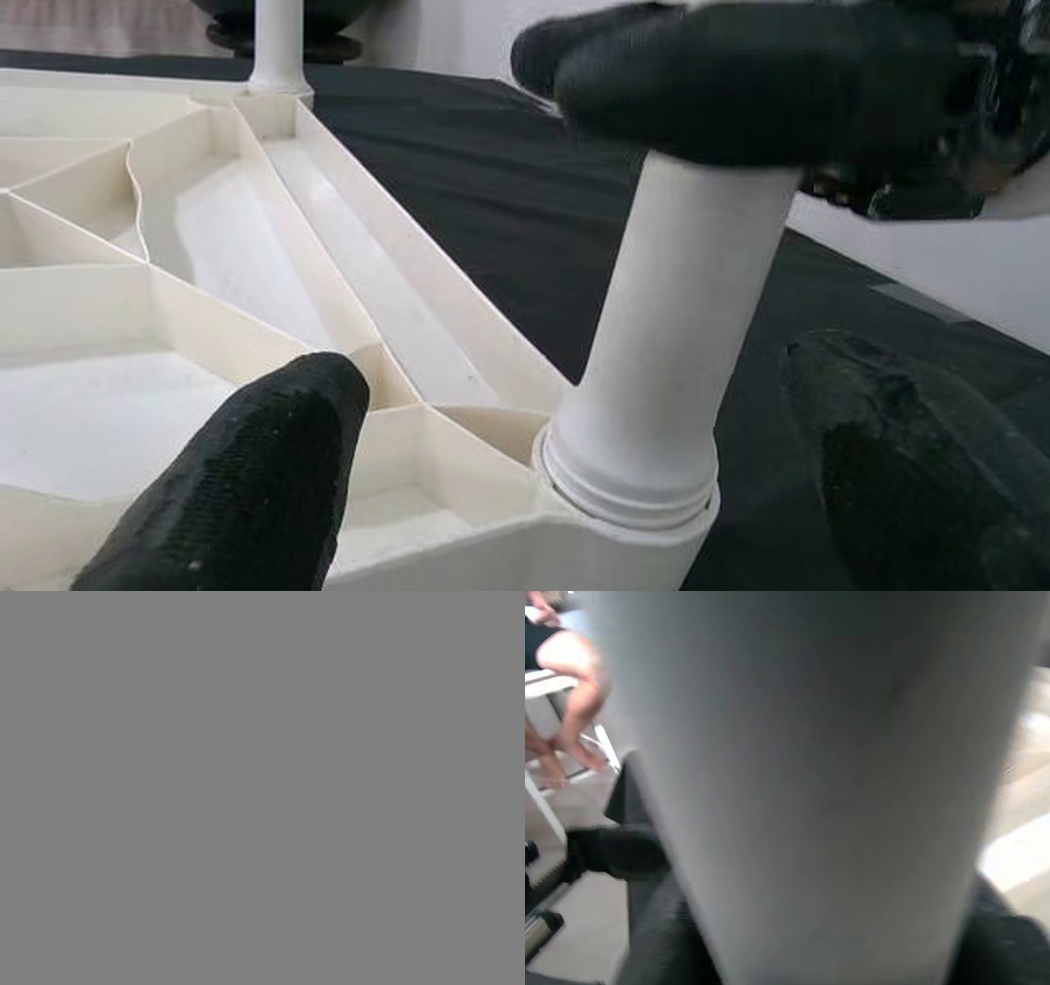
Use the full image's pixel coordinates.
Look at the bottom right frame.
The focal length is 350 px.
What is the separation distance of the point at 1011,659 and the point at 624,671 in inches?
1.87

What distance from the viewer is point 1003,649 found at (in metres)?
0.040

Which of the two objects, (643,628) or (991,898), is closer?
(643,628)

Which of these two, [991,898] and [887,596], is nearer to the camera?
[887,596]

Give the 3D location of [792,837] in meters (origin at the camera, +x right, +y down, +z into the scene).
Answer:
(0.001, 0.007, 0.050)

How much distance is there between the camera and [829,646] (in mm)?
38

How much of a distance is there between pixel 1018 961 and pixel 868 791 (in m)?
0.042

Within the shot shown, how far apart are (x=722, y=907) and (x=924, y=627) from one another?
5.2cm

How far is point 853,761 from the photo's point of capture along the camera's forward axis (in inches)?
1.74

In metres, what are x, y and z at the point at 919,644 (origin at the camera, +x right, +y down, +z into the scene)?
(0.015, -0.016, 0.038)

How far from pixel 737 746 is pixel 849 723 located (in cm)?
1.4

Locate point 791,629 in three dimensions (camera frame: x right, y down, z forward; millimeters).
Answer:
(0, -17, 38)

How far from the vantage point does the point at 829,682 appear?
4.0cm

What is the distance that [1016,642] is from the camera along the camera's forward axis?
0.131 feet

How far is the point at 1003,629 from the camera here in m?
0.039

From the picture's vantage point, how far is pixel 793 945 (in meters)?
0.061

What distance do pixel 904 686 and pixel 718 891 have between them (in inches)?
1.70

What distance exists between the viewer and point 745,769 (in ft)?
0.151

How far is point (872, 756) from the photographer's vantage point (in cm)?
4.4

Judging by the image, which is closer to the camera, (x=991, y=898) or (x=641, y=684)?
(x=641, y=684)
